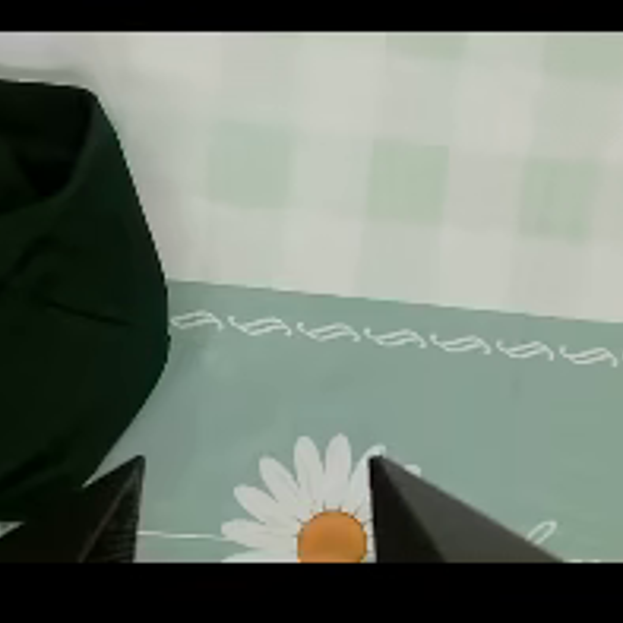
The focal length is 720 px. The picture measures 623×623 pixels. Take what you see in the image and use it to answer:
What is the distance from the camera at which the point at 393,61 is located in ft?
1.234

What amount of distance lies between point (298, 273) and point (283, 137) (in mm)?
70

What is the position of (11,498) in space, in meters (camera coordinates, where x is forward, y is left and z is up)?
(0.359, 0.154, -0.096)

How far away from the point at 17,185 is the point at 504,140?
249 millimetres

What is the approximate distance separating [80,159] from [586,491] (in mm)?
328

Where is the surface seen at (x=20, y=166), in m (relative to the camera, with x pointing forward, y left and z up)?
(0.345, 0.141, 0.071)

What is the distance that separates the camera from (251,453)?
1.271ft

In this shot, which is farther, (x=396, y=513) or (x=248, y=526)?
(x=248, y=526)

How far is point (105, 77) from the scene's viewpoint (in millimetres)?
353

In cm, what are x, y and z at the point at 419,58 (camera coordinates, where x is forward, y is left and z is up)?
(37.8, -5.4, 12.8)

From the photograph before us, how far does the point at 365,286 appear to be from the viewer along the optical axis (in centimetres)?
38.9

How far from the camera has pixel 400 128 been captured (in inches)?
15.01

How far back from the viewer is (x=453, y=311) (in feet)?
1.309

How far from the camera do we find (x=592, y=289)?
411mm

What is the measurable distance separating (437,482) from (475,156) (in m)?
0.177

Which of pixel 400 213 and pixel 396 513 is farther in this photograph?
pixel 400 213

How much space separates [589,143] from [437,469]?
0.192 m

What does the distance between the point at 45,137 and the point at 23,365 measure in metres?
0.113

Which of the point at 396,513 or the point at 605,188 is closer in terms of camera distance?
the point at 396,513

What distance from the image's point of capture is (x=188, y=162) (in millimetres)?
365

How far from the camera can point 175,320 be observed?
37.4 centimetres
